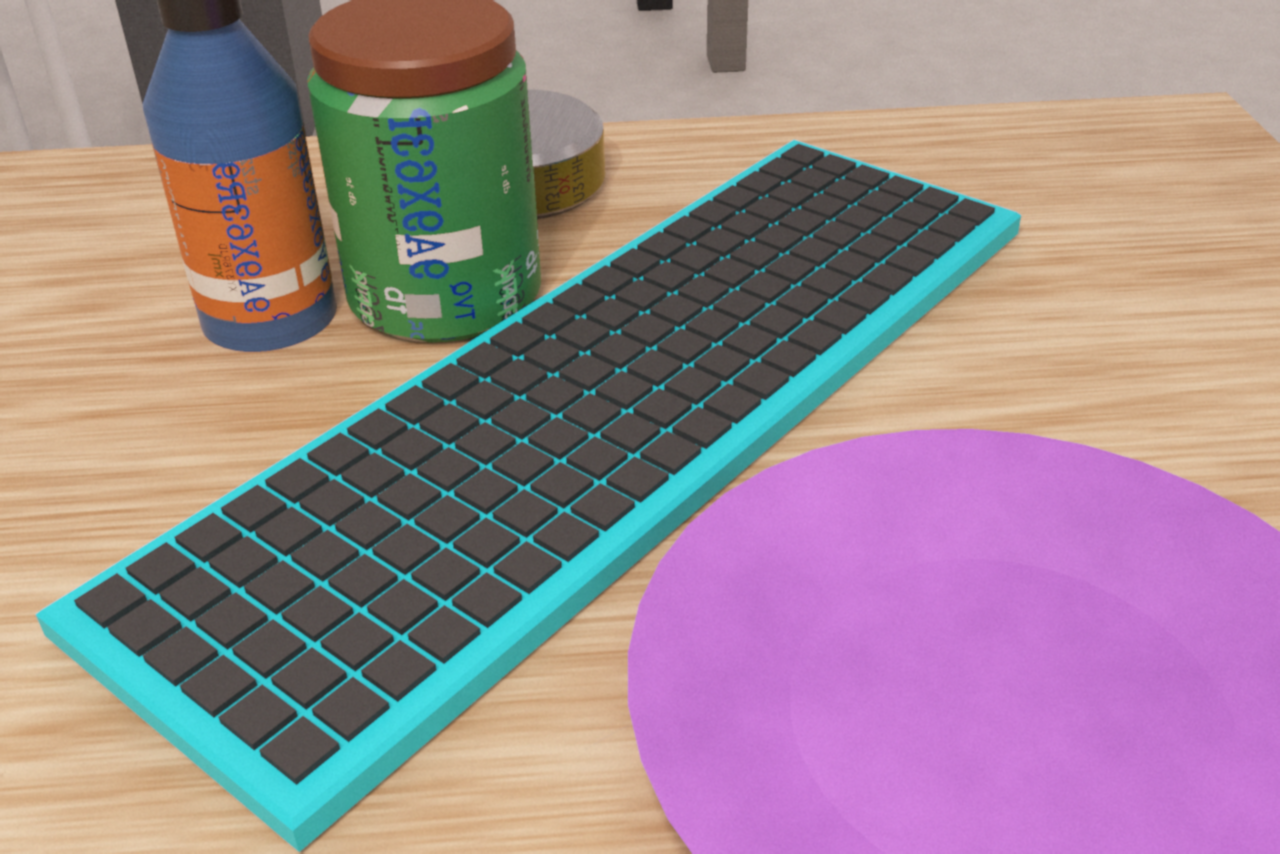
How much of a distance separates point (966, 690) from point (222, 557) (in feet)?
0.801

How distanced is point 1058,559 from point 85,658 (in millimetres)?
319

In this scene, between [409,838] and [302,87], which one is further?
[302,87]

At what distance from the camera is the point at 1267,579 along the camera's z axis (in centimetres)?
42.1

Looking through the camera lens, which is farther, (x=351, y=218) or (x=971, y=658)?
(x=351, y=218)

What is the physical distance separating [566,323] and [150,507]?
178 millimetres

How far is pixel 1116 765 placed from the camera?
14.96 inches

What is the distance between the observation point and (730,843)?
1.131ft

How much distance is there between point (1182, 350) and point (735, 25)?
1990 mm

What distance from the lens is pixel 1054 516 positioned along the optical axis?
454 mm

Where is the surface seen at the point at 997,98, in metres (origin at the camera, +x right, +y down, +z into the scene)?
(0.644, -0.591, 2.360)

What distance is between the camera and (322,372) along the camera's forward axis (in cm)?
54.7

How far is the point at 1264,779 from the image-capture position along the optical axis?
0.373m

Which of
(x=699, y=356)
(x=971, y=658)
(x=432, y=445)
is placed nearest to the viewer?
(x=971, y=658)

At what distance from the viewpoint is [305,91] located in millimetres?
2230

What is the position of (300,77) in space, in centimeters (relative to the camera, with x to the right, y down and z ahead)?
(-56.8, -58.5, 219.3)

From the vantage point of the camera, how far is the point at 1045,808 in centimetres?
36.9

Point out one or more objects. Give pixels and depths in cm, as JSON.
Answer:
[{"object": "jar", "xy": [427, 163], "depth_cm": 50.6}, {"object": "keyboard", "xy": [509, 482], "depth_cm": 46.4}]
